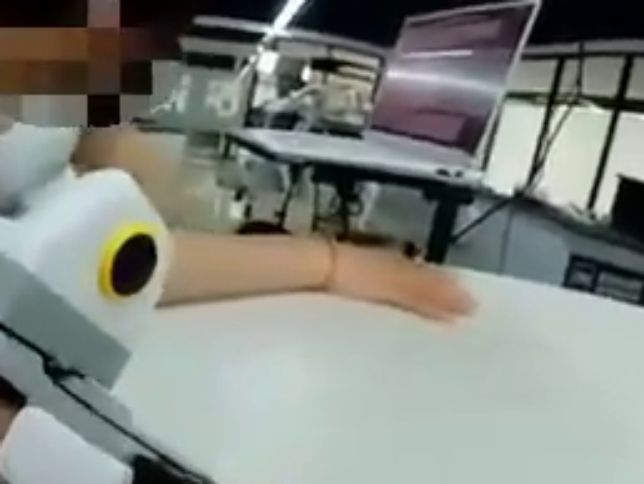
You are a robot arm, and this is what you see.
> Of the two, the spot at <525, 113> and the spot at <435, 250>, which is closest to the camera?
spot at <435, 250>
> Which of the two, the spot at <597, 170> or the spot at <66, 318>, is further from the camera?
spot at <597, 170>
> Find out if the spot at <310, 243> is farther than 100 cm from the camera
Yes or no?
no
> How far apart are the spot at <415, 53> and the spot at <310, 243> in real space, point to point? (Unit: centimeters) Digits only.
48.4
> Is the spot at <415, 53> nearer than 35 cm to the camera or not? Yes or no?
no
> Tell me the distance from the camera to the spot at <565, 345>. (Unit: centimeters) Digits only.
47.6
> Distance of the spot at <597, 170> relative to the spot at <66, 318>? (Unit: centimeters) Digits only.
474.5
